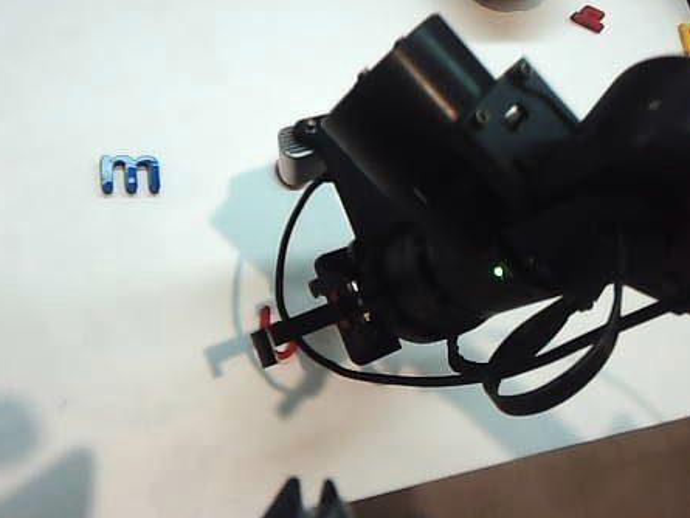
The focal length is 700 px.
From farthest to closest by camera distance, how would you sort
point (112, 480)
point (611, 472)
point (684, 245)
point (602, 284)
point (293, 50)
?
point (611, 472), point (293, 50), point (112, 480), point (602, 284), point (684, 245)

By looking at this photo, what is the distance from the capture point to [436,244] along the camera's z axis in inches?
10.45

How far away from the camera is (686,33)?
0.66m

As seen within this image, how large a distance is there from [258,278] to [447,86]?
0.24 meters

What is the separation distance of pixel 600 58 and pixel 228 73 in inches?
13.23

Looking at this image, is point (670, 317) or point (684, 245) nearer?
point (684, 245)

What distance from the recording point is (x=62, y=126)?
1.428 ft

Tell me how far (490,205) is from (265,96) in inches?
11.24

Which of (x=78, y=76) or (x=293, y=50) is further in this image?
(x=293, y=50)

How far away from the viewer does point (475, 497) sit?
127.2cm

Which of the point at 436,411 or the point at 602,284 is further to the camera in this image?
the point at 436,411

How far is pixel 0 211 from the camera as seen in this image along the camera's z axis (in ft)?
1.34

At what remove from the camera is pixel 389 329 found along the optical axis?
1.137 ft

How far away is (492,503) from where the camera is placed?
1279 millimetres

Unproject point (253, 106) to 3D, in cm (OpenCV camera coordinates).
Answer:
(-6.3, -10.5, 48.2)

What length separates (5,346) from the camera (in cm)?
39.1

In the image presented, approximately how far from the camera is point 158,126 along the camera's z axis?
456 mm

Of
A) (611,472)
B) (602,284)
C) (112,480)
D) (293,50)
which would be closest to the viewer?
(602,284)

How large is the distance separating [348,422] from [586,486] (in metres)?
1.07

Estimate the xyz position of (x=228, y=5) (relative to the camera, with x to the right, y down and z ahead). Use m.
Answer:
(-0.083, -0.181, 0.500)

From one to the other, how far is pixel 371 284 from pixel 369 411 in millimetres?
136

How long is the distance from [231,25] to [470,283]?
31.6cm

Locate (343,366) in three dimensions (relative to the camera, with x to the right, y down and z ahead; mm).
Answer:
(-1, 68, 447)
